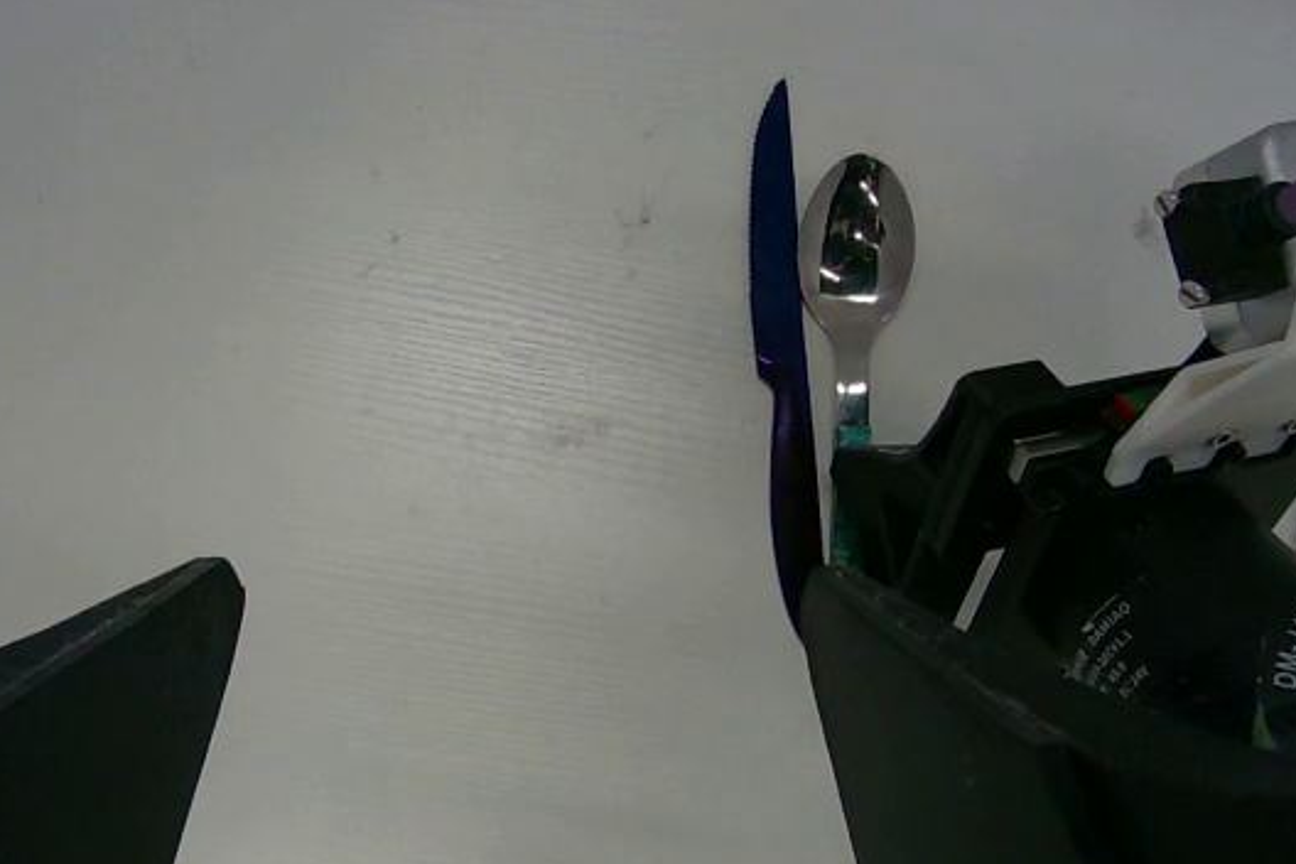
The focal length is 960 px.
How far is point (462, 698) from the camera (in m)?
0.342
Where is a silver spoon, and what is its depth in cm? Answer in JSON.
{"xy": [855, 231], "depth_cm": 34.6}
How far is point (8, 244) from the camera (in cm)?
37.0
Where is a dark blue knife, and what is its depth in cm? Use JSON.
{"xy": [774, 219], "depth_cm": 36.0}
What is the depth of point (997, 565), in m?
0.246
